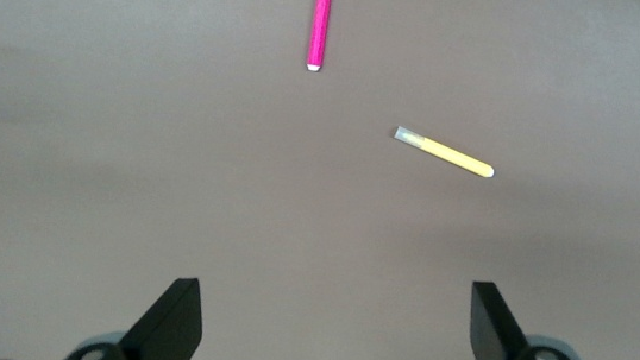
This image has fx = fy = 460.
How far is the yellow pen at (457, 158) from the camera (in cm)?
58.7
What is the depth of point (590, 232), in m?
0.598
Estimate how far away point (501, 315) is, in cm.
12.4
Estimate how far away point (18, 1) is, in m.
0.540
